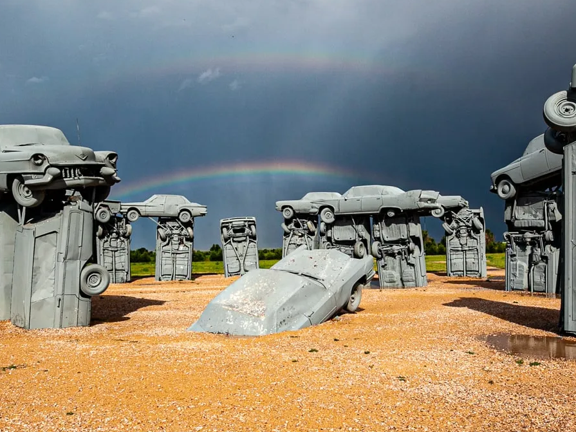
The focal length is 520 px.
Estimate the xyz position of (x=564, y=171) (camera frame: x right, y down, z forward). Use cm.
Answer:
(624, -100, 1196)

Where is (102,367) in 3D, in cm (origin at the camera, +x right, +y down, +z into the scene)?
(-347, 282, 950)

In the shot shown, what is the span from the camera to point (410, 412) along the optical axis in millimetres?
7061

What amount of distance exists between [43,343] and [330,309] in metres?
7.62

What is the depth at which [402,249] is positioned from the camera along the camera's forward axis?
26163 millimetres

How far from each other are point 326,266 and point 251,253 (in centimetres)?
2170

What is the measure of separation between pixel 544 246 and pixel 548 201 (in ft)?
6.31

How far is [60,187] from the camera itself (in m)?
14.0

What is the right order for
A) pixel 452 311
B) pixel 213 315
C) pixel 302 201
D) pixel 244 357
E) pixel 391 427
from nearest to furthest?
1. pixel 391 427
2. pixel 244 357
3. pixel 213 315
4. pixel 452 311
5. pixel 302 201

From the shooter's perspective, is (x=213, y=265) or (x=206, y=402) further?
(x=213, y=265)

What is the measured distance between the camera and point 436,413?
7019 millimetres

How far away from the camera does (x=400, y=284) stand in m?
26.2

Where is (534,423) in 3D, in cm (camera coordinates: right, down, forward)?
(310, 262, 669)

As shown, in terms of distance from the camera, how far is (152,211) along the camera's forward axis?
114 ft

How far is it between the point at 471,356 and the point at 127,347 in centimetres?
723

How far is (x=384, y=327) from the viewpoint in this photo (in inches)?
546

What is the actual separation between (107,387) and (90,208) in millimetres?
7476

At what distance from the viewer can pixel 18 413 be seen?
7.00m

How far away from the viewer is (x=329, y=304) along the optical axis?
14.9 m

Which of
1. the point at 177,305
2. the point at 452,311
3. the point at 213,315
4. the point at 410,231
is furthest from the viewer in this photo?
the point at 410,231

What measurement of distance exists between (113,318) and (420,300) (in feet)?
37.0

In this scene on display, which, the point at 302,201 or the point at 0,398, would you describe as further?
the point at 302,201

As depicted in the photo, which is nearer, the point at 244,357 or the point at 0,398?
the point at 0,398
